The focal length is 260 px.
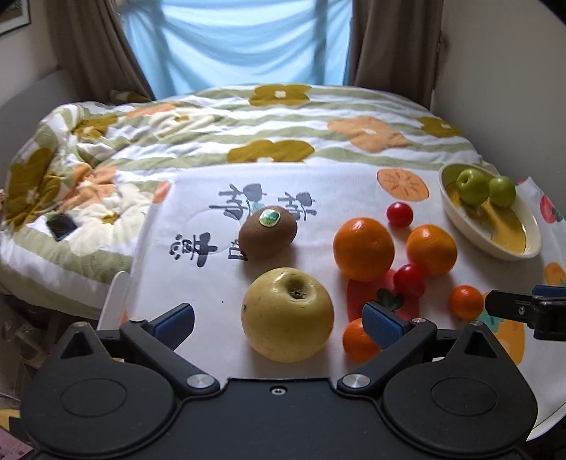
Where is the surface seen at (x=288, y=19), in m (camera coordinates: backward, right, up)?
(-1.079, 0.058, 1.280)

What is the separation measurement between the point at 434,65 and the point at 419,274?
150.7cm

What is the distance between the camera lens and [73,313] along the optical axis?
1.700ft

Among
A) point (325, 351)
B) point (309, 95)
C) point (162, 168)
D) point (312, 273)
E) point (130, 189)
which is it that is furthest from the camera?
point (309, 95)

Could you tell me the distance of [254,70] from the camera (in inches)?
51.58

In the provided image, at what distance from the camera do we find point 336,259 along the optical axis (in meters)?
0.241

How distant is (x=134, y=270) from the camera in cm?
25.0

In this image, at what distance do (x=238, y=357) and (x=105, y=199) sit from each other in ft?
2.306

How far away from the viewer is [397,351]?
0.247 feet

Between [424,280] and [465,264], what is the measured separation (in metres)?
0.088

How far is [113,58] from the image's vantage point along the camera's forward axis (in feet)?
3.353

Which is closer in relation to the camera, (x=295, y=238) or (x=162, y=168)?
(x=295, y=238)

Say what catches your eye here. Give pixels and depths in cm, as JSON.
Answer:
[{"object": "cream ceramic bowl", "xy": [494, 247], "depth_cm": 23.7}, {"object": "large round yellow apple", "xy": [287, 315], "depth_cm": 17.2}]

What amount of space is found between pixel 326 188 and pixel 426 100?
4.695 ft

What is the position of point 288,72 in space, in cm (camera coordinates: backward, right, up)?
(-133.4, 5.9, 104.1)

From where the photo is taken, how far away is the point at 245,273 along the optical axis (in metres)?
0.262

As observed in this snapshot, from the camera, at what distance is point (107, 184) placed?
0.708 meters

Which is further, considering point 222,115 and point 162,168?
point 222,115
